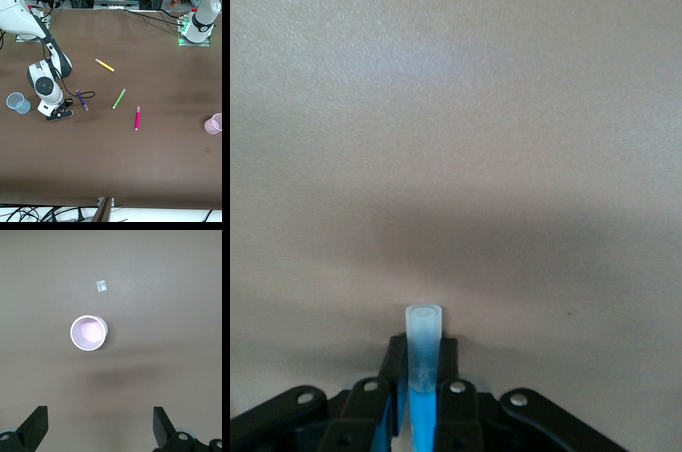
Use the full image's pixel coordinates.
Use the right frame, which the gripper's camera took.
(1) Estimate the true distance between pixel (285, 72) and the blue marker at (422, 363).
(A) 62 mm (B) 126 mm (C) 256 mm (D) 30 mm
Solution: B
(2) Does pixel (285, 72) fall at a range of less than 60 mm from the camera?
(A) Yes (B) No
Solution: B
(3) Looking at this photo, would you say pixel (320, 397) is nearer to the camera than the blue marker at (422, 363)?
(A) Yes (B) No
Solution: A
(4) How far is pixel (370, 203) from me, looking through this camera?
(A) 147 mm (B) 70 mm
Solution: A
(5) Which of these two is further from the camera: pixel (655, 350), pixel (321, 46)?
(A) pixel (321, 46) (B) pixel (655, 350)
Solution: B
